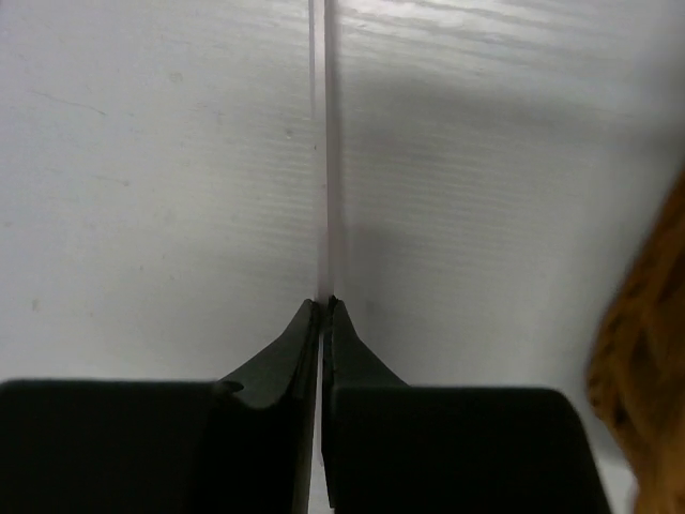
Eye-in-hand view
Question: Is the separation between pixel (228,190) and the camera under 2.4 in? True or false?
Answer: False

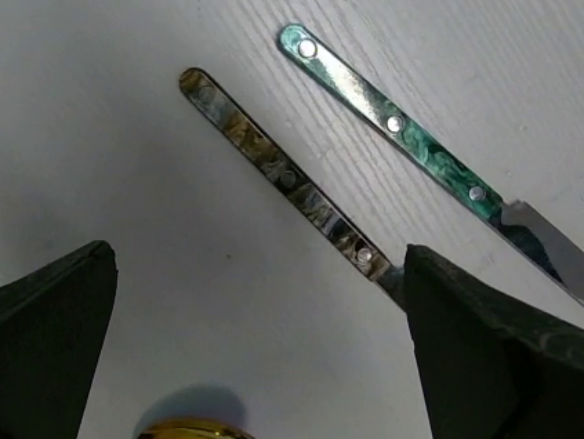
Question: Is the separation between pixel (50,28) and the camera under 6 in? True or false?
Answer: False

